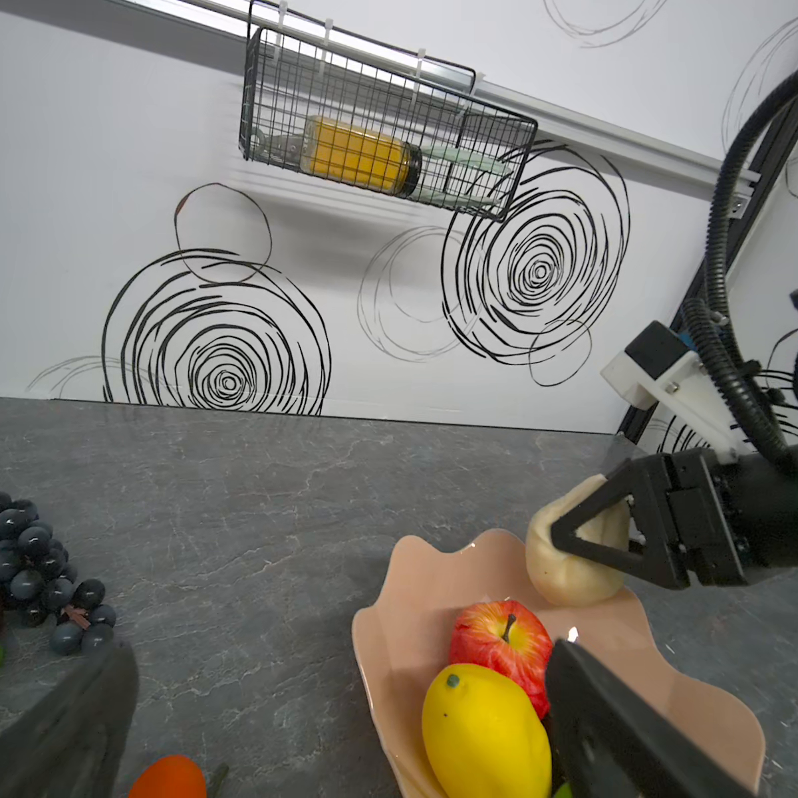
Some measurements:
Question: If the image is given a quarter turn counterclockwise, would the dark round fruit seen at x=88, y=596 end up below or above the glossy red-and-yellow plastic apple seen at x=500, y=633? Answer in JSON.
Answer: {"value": "below"}

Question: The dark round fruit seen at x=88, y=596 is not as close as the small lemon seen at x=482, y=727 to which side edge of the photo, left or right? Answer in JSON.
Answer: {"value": "right"}

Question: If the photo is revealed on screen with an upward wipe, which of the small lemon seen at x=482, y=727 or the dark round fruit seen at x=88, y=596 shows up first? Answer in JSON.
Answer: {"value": "the small lemon"}

